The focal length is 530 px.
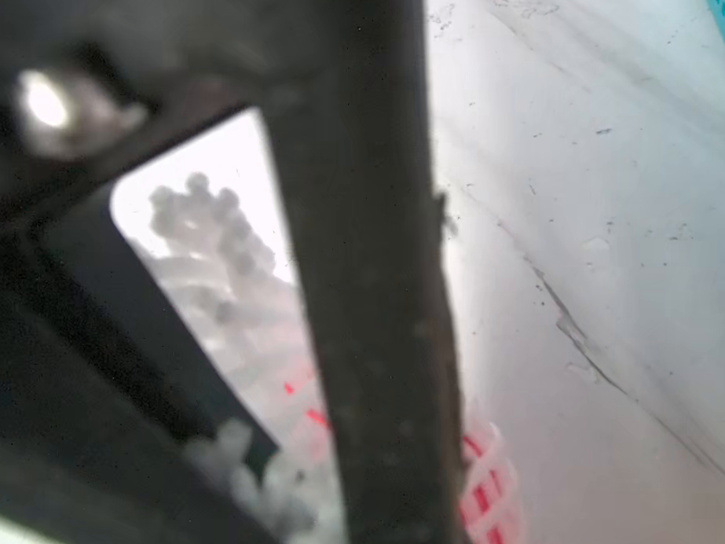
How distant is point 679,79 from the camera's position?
0.271 m

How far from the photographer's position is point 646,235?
0.229 m

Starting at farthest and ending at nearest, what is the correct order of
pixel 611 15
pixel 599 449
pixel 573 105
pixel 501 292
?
pixel 611 15 > pixel 573 105 > pixel 501 292 > pixel 599 449

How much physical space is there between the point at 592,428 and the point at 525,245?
7.3 centimetres

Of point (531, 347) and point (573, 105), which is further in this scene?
point (573, 105)

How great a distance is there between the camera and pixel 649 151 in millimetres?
250

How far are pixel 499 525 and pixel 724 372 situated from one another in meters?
0.126

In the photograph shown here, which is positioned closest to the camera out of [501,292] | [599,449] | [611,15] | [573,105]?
[599,449]

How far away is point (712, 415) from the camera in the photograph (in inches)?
7.57

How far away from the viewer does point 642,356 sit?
20.4cm

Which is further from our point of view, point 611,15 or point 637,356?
point 611,15

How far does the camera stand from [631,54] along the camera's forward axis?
28.4 centimetres

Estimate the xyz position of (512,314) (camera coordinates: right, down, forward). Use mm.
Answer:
(60, 15, 219)

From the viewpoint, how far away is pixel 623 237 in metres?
0.230

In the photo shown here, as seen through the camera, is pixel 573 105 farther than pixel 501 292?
Yes

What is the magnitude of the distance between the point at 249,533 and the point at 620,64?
301 mm

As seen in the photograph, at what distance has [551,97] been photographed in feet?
0.905

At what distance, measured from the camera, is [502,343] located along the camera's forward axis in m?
0.214

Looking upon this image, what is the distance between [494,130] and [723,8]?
0.135m

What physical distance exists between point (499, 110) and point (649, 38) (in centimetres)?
10.1

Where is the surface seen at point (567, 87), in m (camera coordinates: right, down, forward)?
(0.110, -0.094, 0.278)

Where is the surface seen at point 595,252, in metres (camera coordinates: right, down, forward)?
(0.099, -0.009, 0.227)

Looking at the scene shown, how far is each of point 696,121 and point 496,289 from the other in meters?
0.136
